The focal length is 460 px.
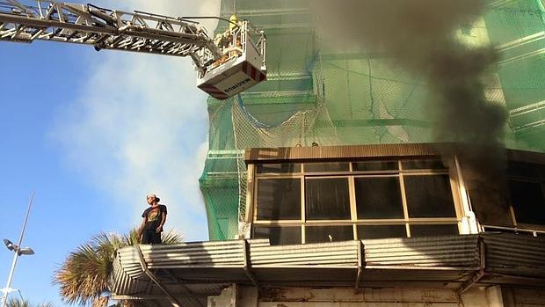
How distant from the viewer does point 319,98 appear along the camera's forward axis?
11883mm

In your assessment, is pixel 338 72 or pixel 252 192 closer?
pixel 252 192

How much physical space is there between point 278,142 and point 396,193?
10.7 ft

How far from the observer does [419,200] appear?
852cm

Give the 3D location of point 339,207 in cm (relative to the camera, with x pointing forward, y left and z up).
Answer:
(862, -127, -101)

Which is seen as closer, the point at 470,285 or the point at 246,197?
the point at 470,285

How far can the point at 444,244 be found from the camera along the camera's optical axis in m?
6.90

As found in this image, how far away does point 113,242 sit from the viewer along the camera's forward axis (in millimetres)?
12273

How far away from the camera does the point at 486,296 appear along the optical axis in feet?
24.8

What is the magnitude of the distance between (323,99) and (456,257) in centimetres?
589

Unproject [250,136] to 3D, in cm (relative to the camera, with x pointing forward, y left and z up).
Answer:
(1098, 52, 40)

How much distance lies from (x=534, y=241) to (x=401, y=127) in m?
4.85

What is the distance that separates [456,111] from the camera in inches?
357

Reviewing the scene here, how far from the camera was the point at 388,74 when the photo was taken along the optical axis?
12.0 meters

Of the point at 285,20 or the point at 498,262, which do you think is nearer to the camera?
the point at 498,262

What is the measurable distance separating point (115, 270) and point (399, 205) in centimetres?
525

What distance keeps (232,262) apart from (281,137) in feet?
14.0

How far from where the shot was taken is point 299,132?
10969 millimetres

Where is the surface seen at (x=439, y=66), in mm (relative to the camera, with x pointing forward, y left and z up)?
(9508, -3486, 1812)

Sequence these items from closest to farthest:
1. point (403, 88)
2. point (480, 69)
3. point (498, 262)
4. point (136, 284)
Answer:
point (498, 262) < point (136, 284) < point (480, 69) < point (403, 88)

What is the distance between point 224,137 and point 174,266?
560 centimetres

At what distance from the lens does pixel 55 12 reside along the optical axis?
7.41 metres

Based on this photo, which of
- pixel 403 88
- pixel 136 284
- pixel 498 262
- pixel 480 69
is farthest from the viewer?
pixel 403 88
